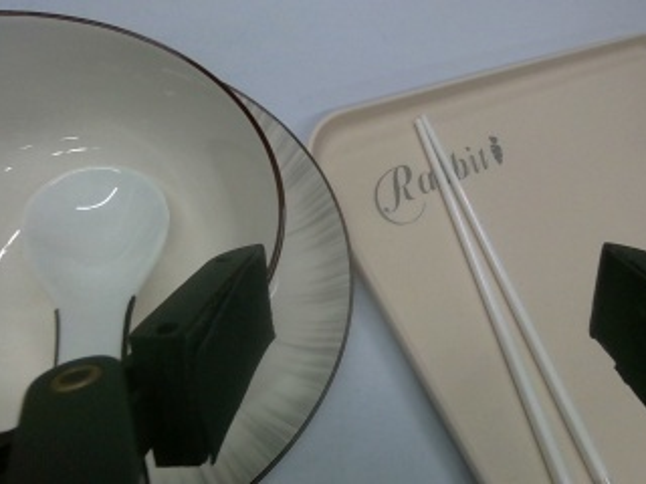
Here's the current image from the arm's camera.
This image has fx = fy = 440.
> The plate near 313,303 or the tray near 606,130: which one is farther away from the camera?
The tray
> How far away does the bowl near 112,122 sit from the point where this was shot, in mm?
Around 158 mm
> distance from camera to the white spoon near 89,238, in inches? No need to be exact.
Around 7 in
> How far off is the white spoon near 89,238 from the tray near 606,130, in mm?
Around 331 mm
